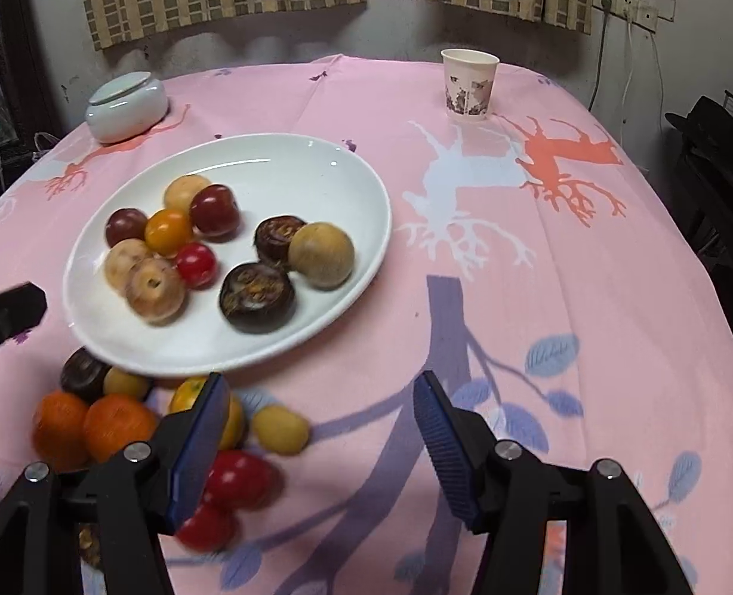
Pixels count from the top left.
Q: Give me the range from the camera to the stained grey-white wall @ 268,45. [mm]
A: 902 mm.
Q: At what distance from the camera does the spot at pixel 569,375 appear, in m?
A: 0.198 m.
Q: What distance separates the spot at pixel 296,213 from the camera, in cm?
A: 29.1 cm.
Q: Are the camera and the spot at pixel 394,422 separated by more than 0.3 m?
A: No.
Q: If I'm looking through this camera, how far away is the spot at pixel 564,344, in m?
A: 0.211 m.
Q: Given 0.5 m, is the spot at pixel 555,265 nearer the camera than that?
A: Yes.
